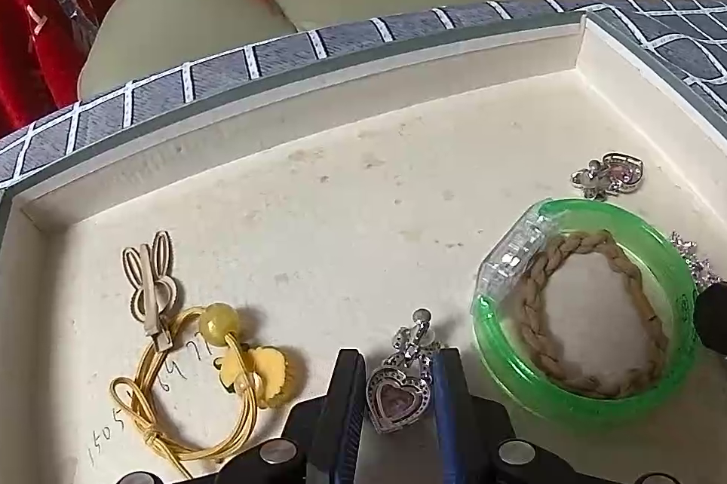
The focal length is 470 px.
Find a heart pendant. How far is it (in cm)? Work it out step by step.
Pixel: (397, 396)
Endpoints: (398, 369), (398, 429)
Span in pixels = 429 - 369 = 60 px
True span ≈ 1.7 cm
Distance from the camera = focal length * true span / span in pixels = 470 * 1.7 / 60 = 13.3 cm
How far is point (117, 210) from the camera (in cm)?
17.8
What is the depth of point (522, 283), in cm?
13.9
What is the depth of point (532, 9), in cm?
26.6
